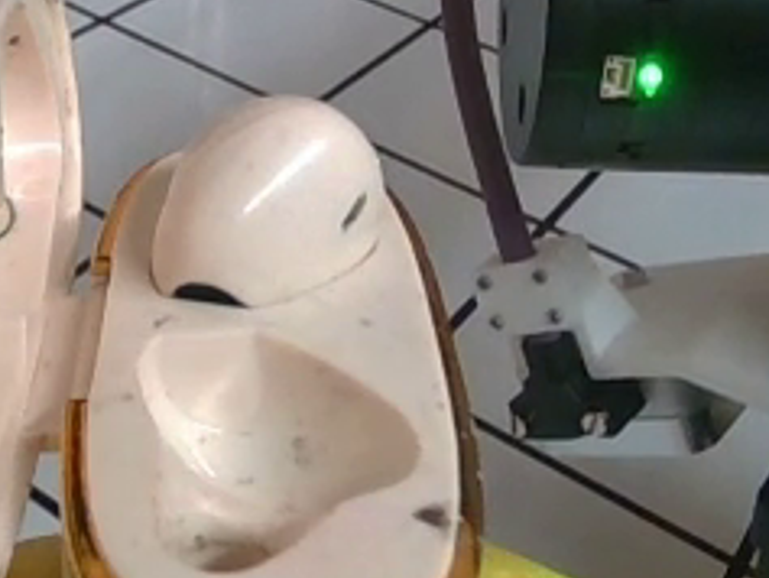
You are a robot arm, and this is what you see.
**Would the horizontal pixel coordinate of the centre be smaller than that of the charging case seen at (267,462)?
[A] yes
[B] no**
B

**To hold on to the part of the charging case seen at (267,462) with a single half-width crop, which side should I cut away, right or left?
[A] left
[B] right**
B

